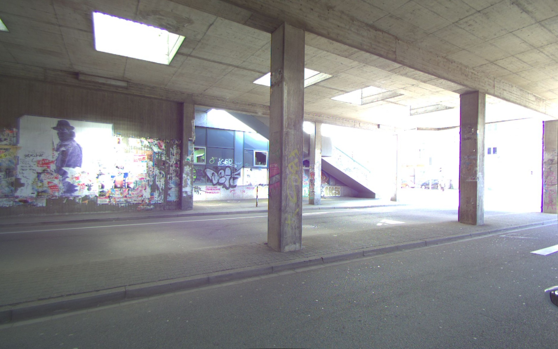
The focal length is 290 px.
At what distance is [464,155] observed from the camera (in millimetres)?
9174

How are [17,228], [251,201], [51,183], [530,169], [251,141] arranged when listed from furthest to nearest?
[530,169]
[251,141]
[251,201]
[51,183]
[17,228]

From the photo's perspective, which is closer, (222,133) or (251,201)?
(251,201)

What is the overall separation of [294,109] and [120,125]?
345 inches

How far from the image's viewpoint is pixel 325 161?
19.1 meters

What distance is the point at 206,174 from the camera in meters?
16.5

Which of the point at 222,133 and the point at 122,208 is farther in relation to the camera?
the point at 222,133

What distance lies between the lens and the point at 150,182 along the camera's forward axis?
11748mm

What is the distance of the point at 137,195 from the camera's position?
452 inches

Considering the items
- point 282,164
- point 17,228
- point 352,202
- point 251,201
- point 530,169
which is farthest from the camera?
point 530,169

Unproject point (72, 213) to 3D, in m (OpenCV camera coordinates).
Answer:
(-7.38, 1.25, 10.14)

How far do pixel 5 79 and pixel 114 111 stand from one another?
3.17 meters

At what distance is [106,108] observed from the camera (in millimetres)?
10925

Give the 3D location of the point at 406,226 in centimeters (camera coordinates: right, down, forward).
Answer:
(351, 133, 799)

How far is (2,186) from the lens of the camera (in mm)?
9413

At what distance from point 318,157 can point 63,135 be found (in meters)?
13.3

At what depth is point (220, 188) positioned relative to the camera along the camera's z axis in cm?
1692

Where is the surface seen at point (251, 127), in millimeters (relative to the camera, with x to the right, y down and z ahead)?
(-1664, -2692, 16215)

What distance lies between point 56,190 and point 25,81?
3.66 meters

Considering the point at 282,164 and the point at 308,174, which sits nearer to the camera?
the point at 282,164

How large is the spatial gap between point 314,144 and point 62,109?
11.3 metres

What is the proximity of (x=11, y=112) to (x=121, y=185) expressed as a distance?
3963mm

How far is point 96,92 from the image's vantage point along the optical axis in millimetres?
10767
